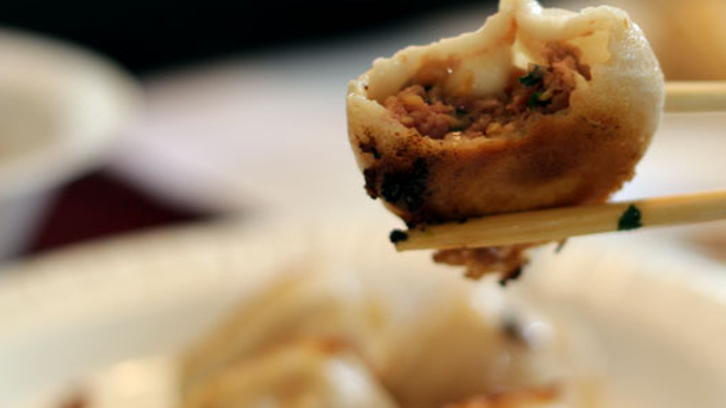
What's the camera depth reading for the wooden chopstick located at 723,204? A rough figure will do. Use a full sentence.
The estimated depth of the wooden chopstick located at 723,204 from the camera is 32 centimeters.

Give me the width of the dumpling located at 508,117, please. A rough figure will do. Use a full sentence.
Edge to edge, the dumpling located at 508,117 spans 6 centimeters.

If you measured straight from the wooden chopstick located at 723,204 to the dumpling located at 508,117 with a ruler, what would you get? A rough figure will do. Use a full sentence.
Taking depth into account, the wooden chopstick located at 723,204 and the dumpling located at 508,117 are 5 centimeters apart.

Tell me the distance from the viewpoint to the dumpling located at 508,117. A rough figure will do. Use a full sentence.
The picture puts the dumpling located at 508,117 at a depth of 30 centimeters.

